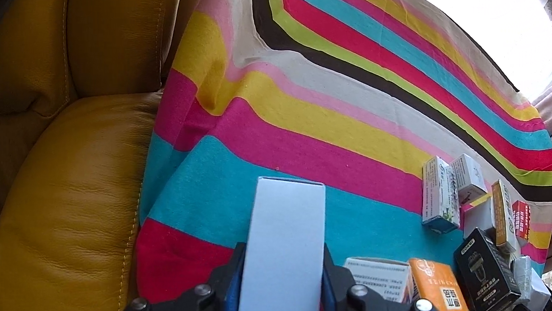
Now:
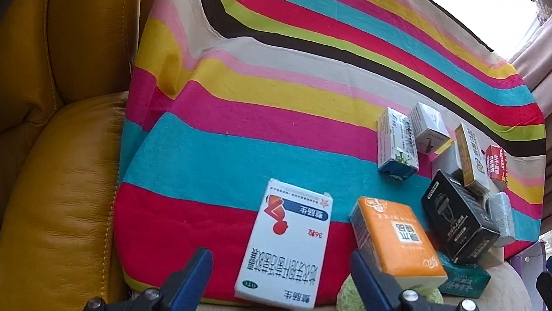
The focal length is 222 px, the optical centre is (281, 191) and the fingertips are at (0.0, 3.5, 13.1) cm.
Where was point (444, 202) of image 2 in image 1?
[477, 261]
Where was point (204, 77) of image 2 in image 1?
[251, 95]
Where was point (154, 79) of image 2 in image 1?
[194, 89]
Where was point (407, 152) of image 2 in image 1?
[452, 208]
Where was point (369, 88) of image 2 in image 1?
[415, 129]
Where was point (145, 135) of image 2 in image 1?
[179, 159]
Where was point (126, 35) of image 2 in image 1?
[161, 26]
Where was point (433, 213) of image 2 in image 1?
[464, 269]
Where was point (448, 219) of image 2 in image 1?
[479, 278]
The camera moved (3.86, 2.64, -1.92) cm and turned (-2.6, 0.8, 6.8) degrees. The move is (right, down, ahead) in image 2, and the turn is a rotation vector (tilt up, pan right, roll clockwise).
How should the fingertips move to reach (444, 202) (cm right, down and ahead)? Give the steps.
Same point in image 1: (477, 261)
Lens distortion: too large to triangulate
Depth by eye ≈ 15.7 cm
Right of the camera ≈ 14.4 cm
Down from the camera ≈ 1.0 cm
Offset = (right, down, depth) - fingertips = (14.4, 1.0, 15.7) - (0.0, 3.5, 13.1) = (14.4, -2.5, 2.6) cm
Would the fingertips close on that exact spot? no
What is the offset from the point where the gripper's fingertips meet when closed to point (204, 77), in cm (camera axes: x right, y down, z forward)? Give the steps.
Same point in image 1: (251, 95)
Lens distortion: too large to triangulate
Depth by eye ≈ 18.3 cm
Right of the camera ≈ -7.4 cm
Down from the camera ≈ -10.9 cm
Offset = (right, down, depth) - fingertips = (-7.4, -10.9, 18.3) - (0.0, 3.5, 13.1) = (-7.4, -14.4, 5.2) cm
Would the fingertips close on that exact spot? no
